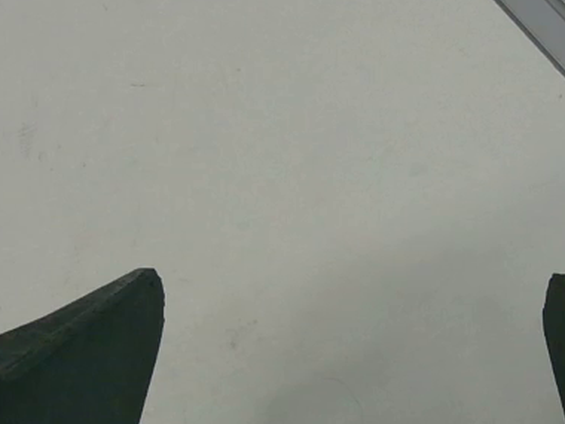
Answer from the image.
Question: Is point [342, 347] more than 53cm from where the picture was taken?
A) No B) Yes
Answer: A

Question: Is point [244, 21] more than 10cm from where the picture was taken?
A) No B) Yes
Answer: B

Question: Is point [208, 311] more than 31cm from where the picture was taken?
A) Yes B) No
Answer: B

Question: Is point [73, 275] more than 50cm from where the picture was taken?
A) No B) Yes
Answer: A

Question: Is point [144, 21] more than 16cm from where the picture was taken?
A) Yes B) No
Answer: A

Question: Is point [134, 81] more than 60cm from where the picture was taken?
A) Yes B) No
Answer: B

